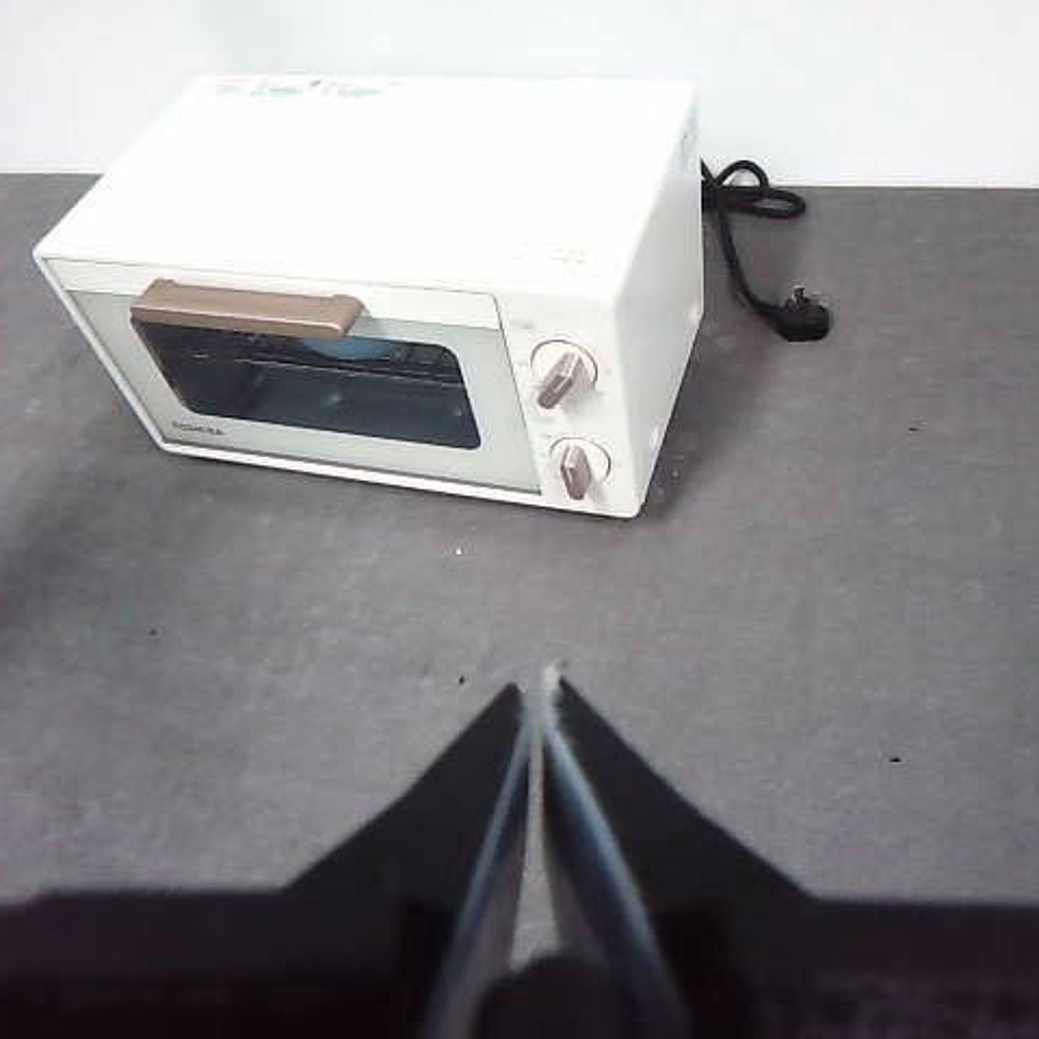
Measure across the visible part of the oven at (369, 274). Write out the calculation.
Actual size ≈ 26.2 cm
Edge pixels: (366, 480), (372, 79)
Size in the image = √((372 − 366)² + (480 − 79)²) = 401 px
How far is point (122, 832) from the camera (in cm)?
55.5
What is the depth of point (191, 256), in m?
0.546
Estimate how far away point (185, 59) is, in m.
0.884
